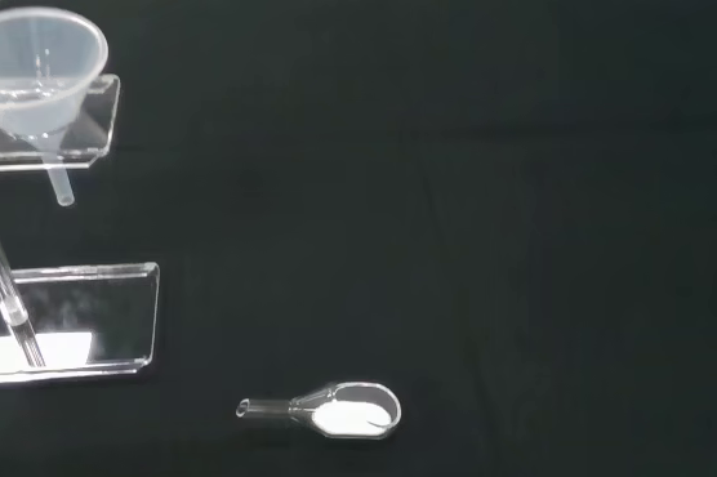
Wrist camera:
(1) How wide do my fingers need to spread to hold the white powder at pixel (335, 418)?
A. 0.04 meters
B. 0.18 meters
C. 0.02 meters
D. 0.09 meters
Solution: C.
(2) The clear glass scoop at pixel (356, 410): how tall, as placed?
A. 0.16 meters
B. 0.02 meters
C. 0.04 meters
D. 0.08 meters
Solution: B.
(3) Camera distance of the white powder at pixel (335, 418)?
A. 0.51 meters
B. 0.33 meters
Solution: A.
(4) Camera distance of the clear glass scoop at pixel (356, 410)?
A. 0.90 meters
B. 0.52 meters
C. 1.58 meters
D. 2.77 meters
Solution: B.
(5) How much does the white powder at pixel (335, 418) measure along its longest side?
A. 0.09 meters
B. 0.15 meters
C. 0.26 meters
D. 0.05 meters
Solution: D.
